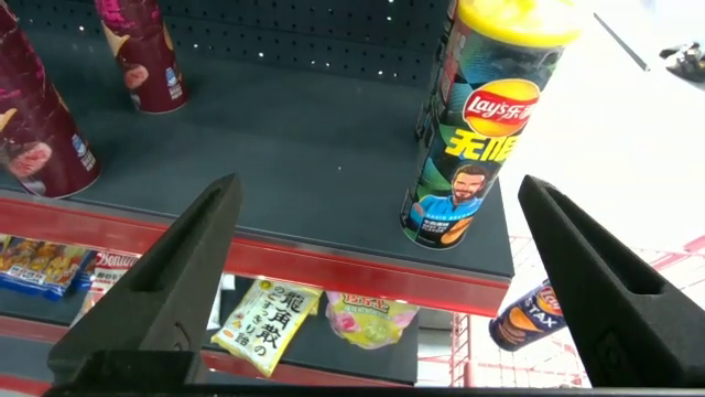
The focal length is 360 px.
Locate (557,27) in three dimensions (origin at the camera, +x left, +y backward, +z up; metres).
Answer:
(-0.101, -0.174, 0.082)

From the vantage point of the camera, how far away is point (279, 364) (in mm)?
648

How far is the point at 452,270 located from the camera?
1.063 feet

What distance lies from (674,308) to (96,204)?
41.0cm

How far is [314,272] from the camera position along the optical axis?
0.335 metres

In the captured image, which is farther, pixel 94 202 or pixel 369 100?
pixel 369 100

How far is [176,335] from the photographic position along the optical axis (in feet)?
0.256

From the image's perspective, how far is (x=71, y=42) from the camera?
540 millimetres

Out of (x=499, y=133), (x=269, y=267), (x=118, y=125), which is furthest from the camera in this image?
(x=118, y=125)

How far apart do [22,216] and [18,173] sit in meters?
0.057

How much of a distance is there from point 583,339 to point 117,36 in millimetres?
439

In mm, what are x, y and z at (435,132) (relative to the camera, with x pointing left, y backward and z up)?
(-61, -251, 45)

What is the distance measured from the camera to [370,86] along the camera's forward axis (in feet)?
1.671

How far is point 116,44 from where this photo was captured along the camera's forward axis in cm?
36.7

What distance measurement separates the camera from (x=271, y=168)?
0.391m

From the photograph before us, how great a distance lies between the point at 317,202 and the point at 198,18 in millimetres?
330

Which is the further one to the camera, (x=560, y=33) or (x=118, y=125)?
(x=118, y=125)
